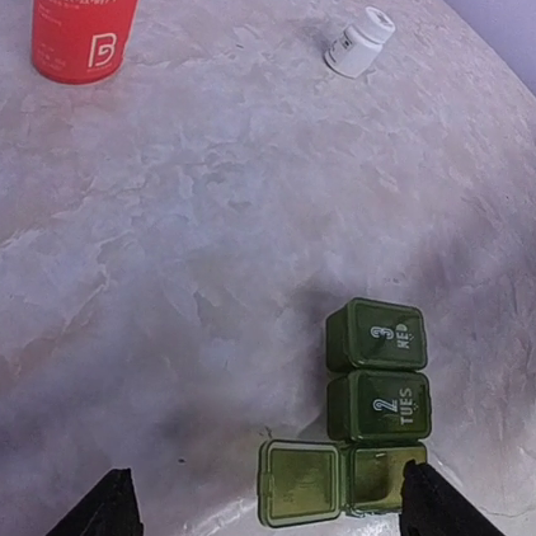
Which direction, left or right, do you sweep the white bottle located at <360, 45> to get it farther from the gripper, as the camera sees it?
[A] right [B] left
A
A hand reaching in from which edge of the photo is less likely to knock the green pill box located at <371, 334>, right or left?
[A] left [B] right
A
